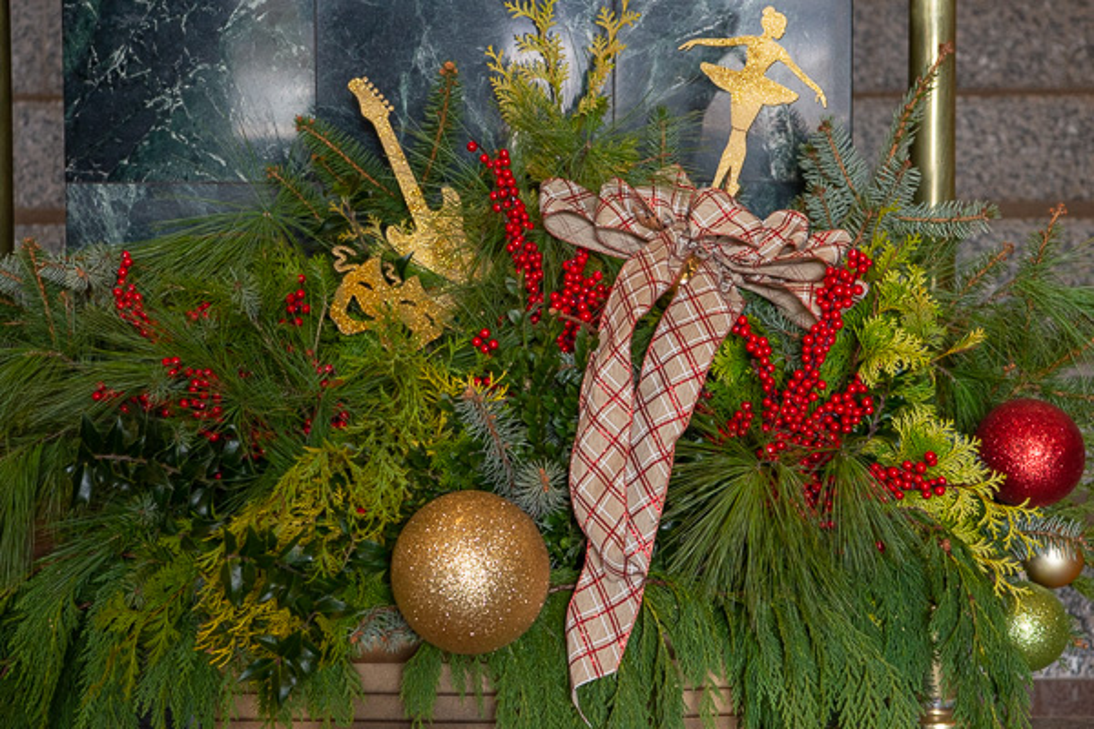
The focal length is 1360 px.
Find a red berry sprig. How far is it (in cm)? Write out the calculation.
Location: (806, 389)
Edge pixels: (821, 523), (854, 250)
Apparent size = sqrt((854 - 821)^2 + (523 - 250)^2) = 275 px
Actual size: about 25.9 cm
Distance from the camera = focal length * actual size / apparent size = 1360 * 25.9 / 275 = 128.1 cm
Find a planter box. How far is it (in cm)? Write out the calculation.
Location: (445, 706)
Edge pixels: (237, 702), (726, 709)
Apparent size = sqrt((726 - 237)^2 + (709 - 702)^2) = 489 px
Actual size: about 44.7 cm
Distance from the camera = focal length * actual size / apparent size = 1360 * 44.7 / 489 = 124.3 cm
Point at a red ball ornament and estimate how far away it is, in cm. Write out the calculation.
Location: (1032, 451)
Edge pixels: (998, 407), (1067, 492)
Apparent size = sqrt((1067 - 998)^2 + (492 - 407)^2) = 109 px
Actual size: about 10.5 cm
Distance from the camera = focal length * actual size / apparent size = 1360 * 10.5 / 109 = 131.0 cm
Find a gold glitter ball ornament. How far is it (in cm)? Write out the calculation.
Location: (471, 573)
Edge pixels: (469, 491), (471, 653)
Apparent size = sqrt((471 - 469)^2 + (653 - 491)^2) = 162 px
Actual size: about 13.9 cm
Distance from the camera = focal length * actual size / apparent size = 1360 * 13.9 / 162 = 116.7 cm
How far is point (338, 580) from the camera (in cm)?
121.7
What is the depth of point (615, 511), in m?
1.209
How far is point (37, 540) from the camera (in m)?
1.319
